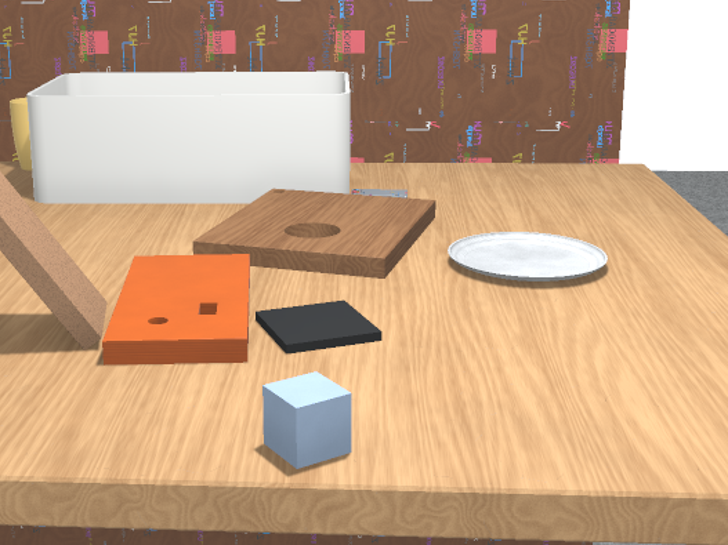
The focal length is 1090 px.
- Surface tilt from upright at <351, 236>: 90°
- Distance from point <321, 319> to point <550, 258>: 10.1 inches
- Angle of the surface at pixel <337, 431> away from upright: 0°
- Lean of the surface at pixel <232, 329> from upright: 90°
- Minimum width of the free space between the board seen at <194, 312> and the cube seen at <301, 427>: 4.3 inches
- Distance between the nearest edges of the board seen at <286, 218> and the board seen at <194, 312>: 0.8 inches
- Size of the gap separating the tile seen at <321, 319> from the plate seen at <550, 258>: 5.0 inches
